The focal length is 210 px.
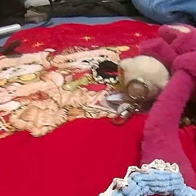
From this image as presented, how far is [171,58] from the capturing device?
22.7cm

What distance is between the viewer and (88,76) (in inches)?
12.71

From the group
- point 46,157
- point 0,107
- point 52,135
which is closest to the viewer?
point 46,157

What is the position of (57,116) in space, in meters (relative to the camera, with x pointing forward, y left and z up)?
(0.235, 0.046, -0.020)

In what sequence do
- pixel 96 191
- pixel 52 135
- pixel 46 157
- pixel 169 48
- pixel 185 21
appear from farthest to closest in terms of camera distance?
pixel 185 21, pixel 169 48, pixel 52 135, pixel 46 157, pixel 96 191

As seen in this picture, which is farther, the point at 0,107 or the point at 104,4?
the point at 104,4

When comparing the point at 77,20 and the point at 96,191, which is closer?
the point at 96,191

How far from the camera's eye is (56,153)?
18.7 centimetres

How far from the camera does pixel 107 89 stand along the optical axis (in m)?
0.288

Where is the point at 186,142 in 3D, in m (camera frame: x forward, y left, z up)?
(0.197, -0.088, -0.042)

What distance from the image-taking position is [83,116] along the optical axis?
23.6 cm

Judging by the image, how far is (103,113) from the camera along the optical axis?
0.241 m

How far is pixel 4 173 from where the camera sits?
16.6 cm

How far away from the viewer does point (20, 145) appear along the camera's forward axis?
0.644 feet

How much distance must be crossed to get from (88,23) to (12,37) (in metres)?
0.281

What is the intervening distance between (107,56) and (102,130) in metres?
0.223

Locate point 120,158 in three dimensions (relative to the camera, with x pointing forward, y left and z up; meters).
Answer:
(0.181, -0.020, -0.053)

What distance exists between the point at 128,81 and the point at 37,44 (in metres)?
0.331

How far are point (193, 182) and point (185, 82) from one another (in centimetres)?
10.2

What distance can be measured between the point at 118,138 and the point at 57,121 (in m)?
0.068

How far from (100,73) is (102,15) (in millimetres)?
638

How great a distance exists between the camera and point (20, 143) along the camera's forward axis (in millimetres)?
198

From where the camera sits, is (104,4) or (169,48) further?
(104,4)
